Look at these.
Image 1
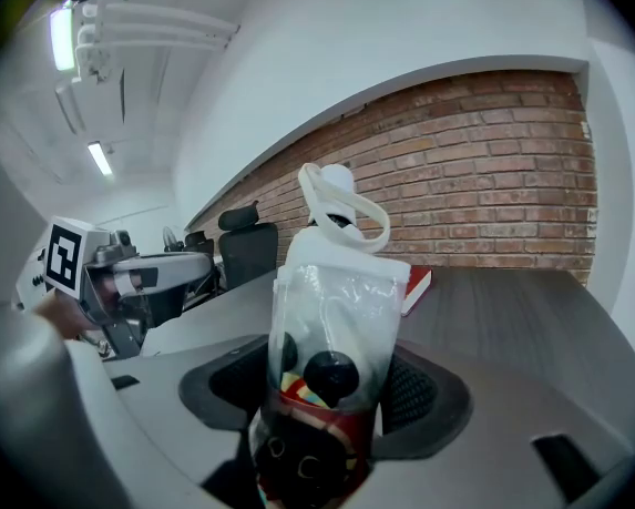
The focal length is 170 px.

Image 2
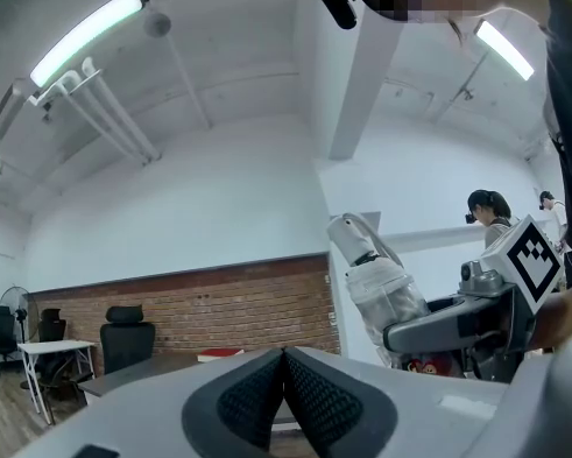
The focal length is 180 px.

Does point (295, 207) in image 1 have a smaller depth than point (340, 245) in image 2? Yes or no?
no
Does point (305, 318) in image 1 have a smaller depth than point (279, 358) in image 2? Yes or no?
yes
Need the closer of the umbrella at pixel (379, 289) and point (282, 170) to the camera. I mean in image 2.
the umbrella at pixel (379, 289)
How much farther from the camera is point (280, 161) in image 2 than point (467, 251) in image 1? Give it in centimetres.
121.2cm
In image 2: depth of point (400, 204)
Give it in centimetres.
147.9cm
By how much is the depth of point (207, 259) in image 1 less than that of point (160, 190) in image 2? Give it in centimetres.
152.4cm
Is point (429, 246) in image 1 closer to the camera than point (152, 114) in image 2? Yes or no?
yes
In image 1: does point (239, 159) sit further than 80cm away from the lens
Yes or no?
yes
